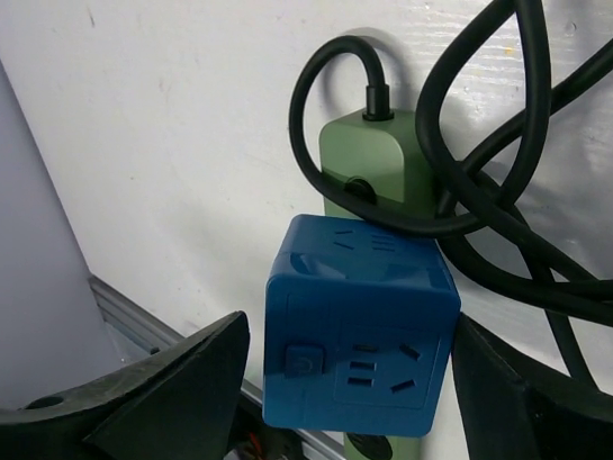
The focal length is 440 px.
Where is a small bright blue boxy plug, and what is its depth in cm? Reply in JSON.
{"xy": [362, 298], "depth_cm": 12.9}
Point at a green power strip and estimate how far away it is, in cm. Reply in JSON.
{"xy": [378, 162], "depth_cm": 17.9}
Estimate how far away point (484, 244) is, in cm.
19.9
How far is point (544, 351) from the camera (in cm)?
20.7
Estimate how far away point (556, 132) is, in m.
0.160
